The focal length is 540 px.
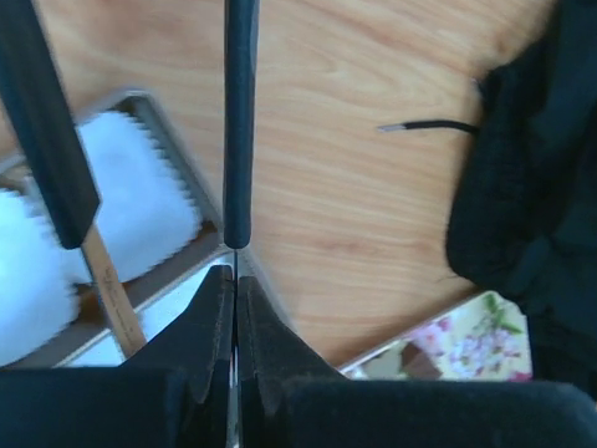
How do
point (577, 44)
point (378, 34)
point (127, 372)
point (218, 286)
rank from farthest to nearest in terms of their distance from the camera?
point (577, 44) → point (378, 34) → point (218, 286) → point (127, 372)

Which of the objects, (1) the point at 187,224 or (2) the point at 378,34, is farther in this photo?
(2) the point at 378,34

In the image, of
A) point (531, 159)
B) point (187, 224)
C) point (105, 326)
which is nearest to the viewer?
point (105, 326)

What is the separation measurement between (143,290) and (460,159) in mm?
261

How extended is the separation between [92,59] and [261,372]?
0.830 ft

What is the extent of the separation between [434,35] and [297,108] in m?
0.119

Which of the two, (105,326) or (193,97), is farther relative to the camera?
(193,97)

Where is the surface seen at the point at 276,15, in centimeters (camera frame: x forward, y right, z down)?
(32.8, -1.4, -12.8)

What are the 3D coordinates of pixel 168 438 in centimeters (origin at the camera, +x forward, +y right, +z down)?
(3.2, -0.8, 1.3)

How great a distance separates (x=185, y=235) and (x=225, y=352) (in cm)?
22.1

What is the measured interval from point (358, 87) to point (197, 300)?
0.279 meters

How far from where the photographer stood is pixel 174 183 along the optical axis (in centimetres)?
29.3

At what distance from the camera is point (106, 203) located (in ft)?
0.954

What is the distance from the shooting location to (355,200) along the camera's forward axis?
38.3cm

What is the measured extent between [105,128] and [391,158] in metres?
0.203

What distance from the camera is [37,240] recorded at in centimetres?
27.2

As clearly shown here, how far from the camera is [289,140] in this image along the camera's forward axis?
1.143 ft

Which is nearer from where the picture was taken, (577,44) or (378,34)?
(378,34)

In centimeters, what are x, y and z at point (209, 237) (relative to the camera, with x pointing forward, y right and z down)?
(30.1, -5.1, 0.7)

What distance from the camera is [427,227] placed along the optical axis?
42.0 centimetres

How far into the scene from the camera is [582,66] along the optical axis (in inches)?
15.21

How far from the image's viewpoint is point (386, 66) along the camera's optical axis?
1.226 feet

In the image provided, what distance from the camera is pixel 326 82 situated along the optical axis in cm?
35.4
